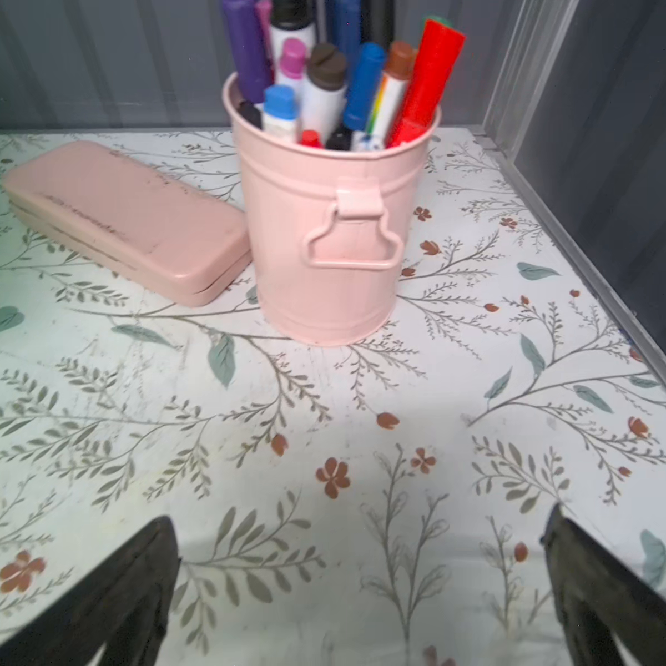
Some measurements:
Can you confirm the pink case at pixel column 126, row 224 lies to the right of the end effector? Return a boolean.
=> False
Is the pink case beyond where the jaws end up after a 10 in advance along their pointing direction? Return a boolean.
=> False
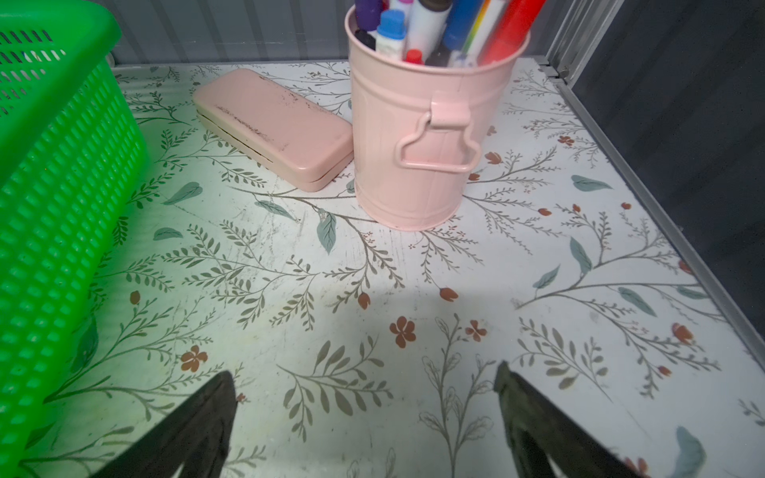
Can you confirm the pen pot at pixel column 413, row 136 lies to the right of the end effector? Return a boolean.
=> True
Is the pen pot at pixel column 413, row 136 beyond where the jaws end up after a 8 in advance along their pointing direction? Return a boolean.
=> False
